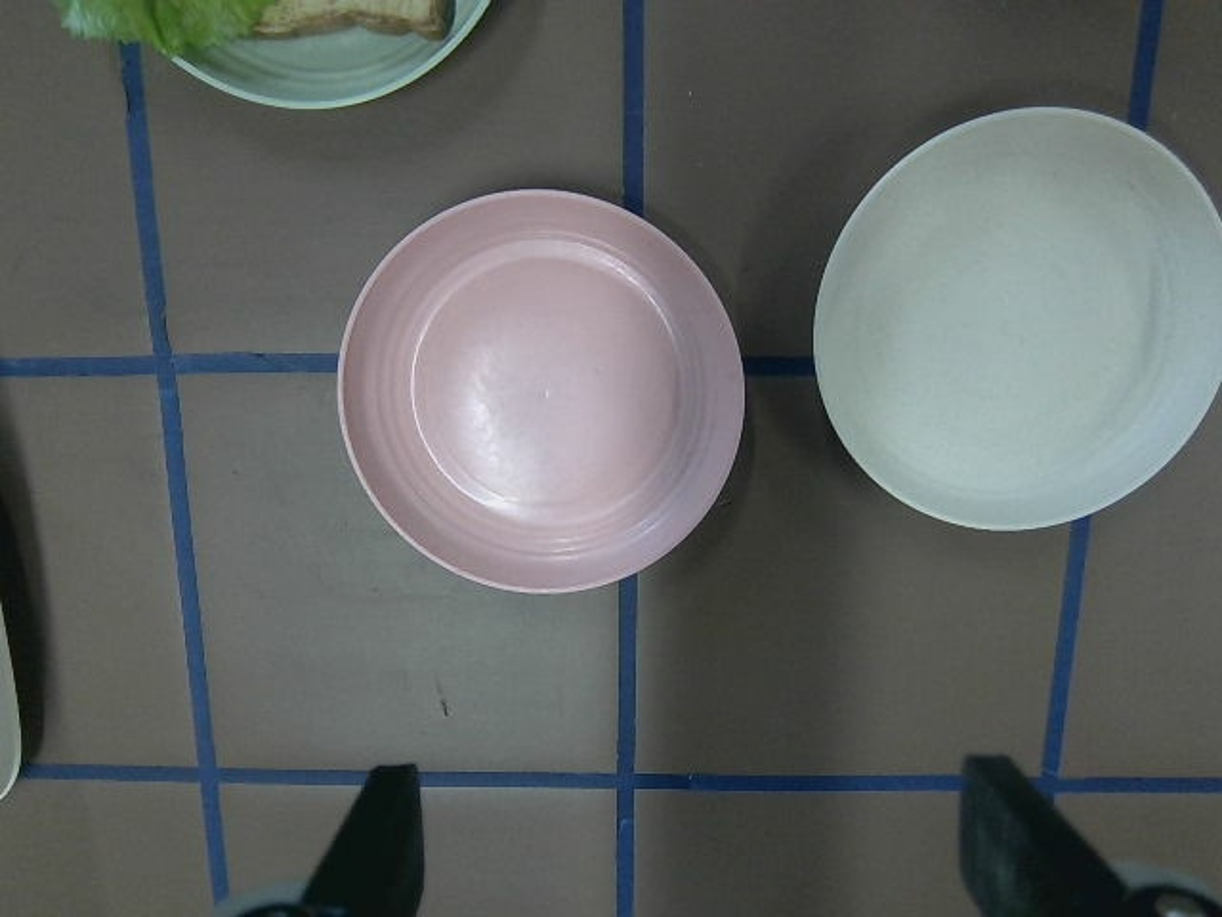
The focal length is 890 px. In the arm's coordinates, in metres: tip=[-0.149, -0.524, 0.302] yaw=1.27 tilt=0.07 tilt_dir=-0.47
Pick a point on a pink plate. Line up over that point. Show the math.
Pink plate: pixel (539, 388)
Going straight down, the gripper lands at: (650, 462)
Error right in the picture ≈ -0.057 m
Error up in the picture ≈ 0.041 m
Picture right, in the arm's axes = (cos(yaw), sin(yaw)) = (cos(1.27), sin(1.27)) = (0.296, 0.955)
Picture up, in the arm's axes = (-sin(yaw), cos(yaw)) = (-0.955, 0.296)
Move = error right × picture right + error up × picture up = -0.057 × (0.296, 0.955) + 0.041 × (-0.955, 0.296) = (-0.056, -0.042) m
Target = tip + move = (-0.149, -0.524) + (-0.056, -0.042) = (-0.205, -0.566) m
Distance to move = √((-0.056)² + (-0.042)²) = 0.070 m
Lined up to begin with (within 0.02 m)? 0.070 ≥ 0.02, so no
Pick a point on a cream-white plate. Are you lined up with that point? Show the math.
Cream-white plate: pixel (1020, 316)
Going straight down, the gripper lands at: (650, 462)
Error right in the picture ≈ 0.185 m
Error up in the picture ≈ 0.072 m
Picture right, in the arm's axes = (cos(yaw), sin(yaw)) = (cos(1.27), sin(1.27)) = (0.296, 0.955)
Picture up, in the arm's axes = (-sin(yaw), cos(yaw)) = (-0.955, 0.296)
Move = error right × picture right + error up × picture up = 0.185 × (0.296, 0.955) + 0.072 × (-0.955, 0.296) = (-0.014, 0.198) m
Target = tip + move = (-0.149, -0.524) + (-0.014, 0.198) = (-0.163, -0.326) m
Distance to move = √((-0.014)² + 0.198²) = 0.198 m
Lined up (within 0.02 m)? 0.198 ≥ 0.02, so no
